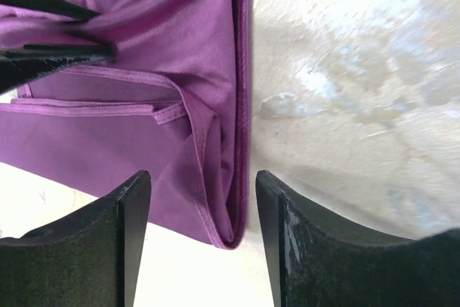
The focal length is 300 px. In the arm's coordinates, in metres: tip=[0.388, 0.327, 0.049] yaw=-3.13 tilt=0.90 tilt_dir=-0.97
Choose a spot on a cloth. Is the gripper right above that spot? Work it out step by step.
Cloth: at (146, 112)
Spot straight below the gripper: (230, 164)
Gap right in the picture: about -0.064 m
Gap up in the picture: about 0.028 m
Picture right, in the arm's axes = (cos(yaw), sin(yaw)) = (cos(-3.13), sin(-3.13)) = (-1.000, -0.012)
Picture up, in the arm's axes = (-sin(yaw), cos(yaw)) = (0.012, -1.000)
Move = gap right * picture right + gap up * picture up = -0.064 * (-1.000, -0.012) + 0.028 * (0.012, -1.000) = (0.064, -0.027) m
Target = tip + move = (0.388, 0.327) + (0.064, -0.027) = (0.452, 0.300) m
Distance to move = sqrt(0.064^2 + (-0.027)^2) = 0.069 m
Lined up (within 0.02 m)? 0.069 >= 0.02, so no
